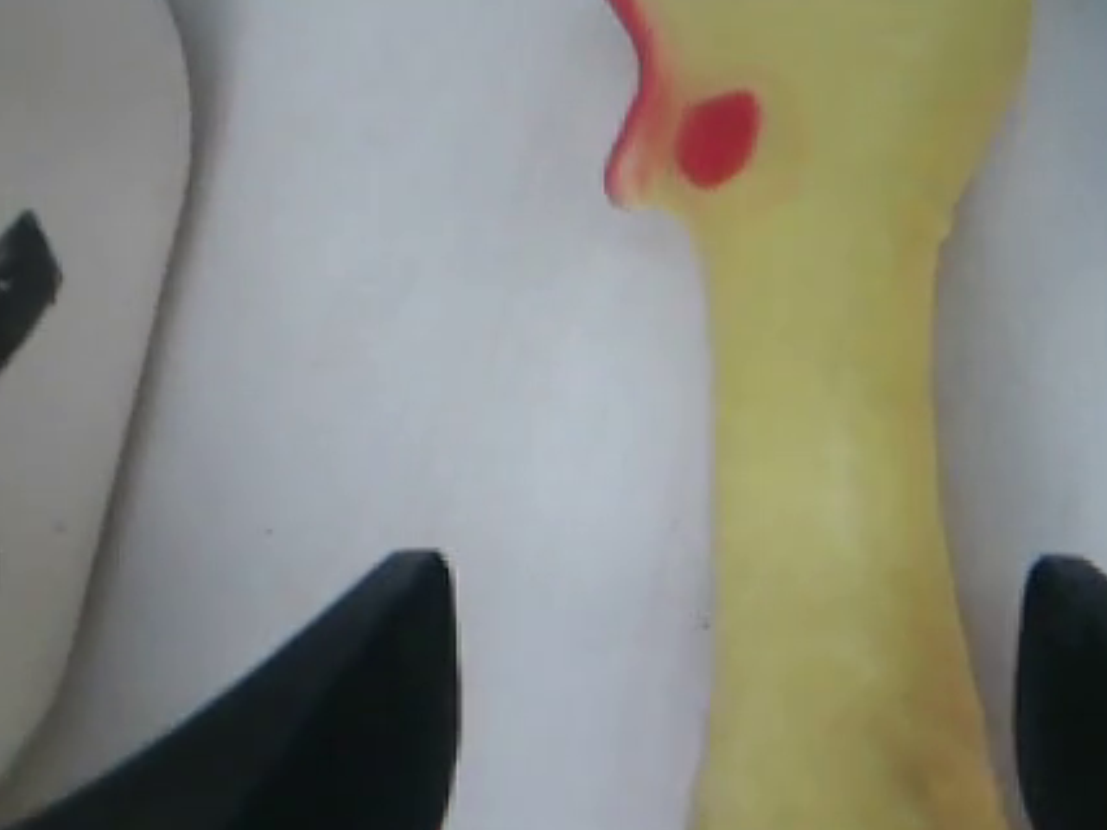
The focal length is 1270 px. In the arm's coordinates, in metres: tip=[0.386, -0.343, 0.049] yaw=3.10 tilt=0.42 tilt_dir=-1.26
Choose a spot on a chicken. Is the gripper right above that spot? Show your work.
Chicken: at (820, 3)
Going straight down, the gripper lands at: (761, 613)
Error right in the picture ~ 0.005 m
Error up in the picture ~ 0.066 m
Picture right, in the arm's axes = (cos(yaw), sin(yaw)) = (cos(3.10), sin(3.10)) = (-0.999, 0.042)
Picture up, in the arm's axes = (-sin(yaw), cos(yaw)) = (-0.042, -0.999)
Move = error right * picture right + error up * picture up = 0.005 * (-0.999, 0.042) + 0.066 * (-0.042, -0.999) = (-0.008, -0.066) m
Goal = tip + move = (0.386, -0.343) + (-0.008, -0.066) = (0.378, -0.409) m
Length of the move = sqrt((-0.008)**2 + (-0.066)**2) = 0.066 m
Lined up (within 0.02 m)? 0.066 >= 0.02, so no
